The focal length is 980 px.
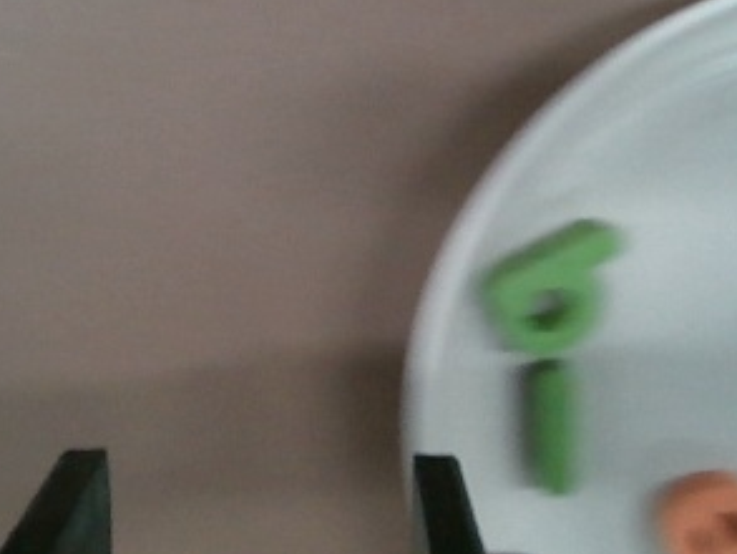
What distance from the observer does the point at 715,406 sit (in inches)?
9.49

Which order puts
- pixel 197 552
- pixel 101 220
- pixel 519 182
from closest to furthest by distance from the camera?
pixel 519 182 < pixel 101 220 < pixel 197 552

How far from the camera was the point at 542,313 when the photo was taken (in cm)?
23.0

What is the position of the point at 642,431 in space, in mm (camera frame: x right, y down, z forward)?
(66, 36, 243)

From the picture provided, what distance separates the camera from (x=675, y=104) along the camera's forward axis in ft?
0.708

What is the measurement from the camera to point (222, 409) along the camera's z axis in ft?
0.813

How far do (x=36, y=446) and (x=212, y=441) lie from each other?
45mm

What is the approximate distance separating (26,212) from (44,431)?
0.186 ft

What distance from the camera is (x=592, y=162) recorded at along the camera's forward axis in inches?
8.62

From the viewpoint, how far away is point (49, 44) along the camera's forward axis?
222 millimetres

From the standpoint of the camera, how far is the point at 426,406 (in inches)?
8.60

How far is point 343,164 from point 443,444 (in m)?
0.068

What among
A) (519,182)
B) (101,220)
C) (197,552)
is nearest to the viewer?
(519,182)

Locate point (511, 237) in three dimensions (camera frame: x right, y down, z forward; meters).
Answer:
(0.032, -0.009, 0.219)

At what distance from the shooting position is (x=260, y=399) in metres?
0.247

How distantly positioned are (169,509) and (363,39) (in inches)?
5.08

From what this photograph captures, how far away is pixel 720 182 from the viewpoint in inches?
8.86

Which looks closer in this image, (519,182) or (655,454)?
(519,182)

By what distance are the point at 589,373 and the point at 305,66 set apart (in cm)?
9.9

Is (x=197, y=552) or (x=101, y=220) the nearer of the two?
(x=101, y=220)

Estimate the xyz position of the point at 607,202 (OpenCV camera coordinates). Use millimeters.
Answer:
(55, -17, 225)
